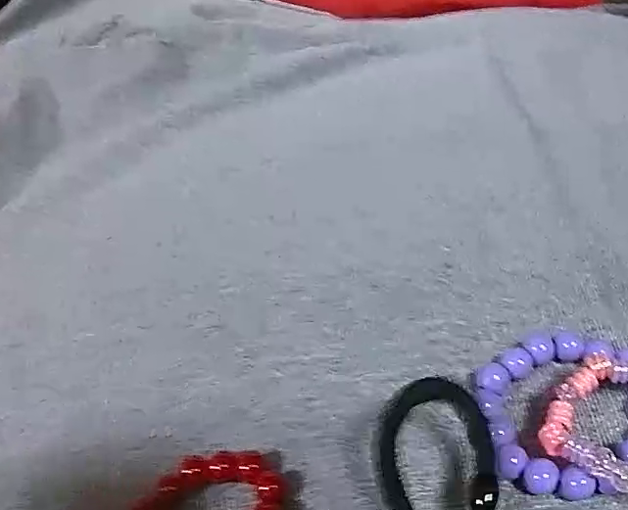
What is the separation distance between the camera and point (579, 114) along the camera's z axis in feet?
1.008

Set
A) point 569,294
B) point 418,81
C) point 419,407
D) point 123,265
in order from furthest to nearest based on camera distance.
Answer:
1. point 418,81
2. point 123,265
3. point 569,294
4. point 419,407

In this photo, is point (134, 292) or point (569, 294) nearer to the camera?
point (569, 294)

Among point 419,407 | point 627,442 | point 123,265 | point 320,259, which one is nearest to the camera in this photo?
point 627,442

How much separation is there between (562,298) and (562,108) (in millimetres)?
174

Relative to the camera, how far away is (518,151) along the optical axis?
0.900 ft

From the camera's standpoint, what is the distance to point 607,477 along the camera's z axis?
0.412 feet

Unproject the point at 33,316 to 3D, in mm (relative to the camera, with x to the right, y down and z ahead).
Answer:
(-119, 19, 236)

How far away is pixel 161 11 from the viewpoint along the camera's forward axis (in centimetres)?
46.8

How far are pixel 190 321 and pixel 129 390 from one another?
33 millimetres

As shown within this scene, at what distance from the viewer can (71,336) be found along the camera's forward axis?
0.724ft

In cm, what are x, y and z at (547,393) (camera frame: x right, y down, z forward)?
(6.5, 3.8, 15.7)

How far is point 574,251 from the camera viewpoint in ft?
0.670

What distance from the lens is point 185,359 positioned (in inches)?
7.77

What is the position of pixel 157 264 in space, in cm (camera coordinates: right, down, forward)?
(-6.5, 0.2, 24.4)

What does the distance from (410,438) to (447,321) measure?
45 mm

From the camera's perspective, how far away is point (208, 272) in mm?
232

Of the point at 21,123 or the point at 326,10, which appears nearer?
the point at 21,123

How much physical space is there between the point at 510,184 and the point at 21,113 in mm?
340

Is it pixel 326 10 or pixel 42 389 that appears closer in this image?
pixel 42 389

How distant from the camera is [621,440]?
0.138 meters

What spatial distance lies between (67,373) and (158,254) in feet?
0.216

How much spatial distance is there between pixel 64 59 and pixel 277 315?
345mm
